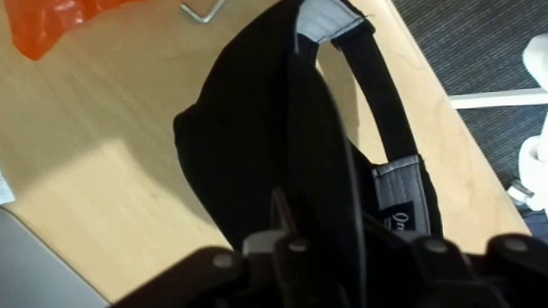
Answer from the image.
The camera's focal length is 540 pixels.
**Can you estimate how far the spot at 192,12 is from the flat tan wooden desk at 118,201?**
17.5 cm

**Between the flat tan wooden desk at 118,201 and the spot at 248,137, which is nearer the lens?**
the spot at 248,137

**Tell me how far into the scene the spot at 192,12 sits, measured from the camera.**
39.3 cm

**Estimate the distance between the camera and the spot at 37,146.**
43.3 cm

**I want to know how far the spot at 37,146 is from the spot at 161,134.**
10.6 cm

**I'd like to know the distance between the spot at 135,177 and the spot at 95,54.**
10.8 cm

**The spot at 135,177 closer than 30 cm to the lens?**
nope

